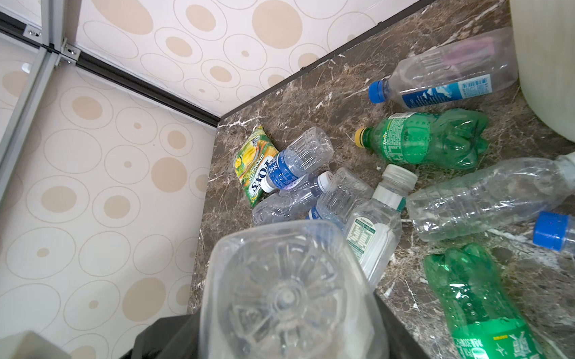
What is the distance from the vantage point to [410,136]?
0.264 metres

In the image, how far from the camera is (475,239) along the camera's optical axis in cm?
24.9

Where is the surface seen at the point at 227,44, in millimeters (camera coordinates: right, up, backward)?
(-138, 294, -528)

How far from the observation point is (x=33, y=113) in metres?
0.513

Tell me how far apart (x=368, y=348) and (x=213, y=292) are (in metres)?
0.050

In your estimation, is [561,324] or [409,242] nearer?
[561,324]

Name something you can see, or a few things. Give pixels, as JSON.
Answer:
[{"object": "clear bottle", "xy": [285, 303]}]

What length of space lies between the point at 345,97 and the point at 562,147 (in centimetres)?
28.8

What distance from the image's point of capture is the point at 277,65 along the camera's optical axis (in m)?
0.572

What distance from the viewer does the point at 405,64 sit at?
296 mm

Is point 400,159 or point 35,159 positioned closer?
point 400,159

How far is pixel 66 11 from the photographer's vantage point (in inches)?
18.59

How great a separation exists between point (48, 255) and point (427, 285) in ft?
2.461

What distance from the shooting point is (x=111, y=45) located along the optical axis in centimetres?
56.2

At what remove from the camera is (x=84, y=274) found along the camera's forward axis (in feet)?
1.848

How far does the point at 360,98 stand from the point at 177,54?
1.536ft

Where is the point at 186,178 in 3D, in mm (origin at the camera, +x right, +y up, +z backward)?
(-333, 2, -761)

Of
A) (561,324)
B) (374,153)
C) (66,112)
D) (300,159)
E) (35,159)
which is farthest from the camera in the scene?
(66,112)
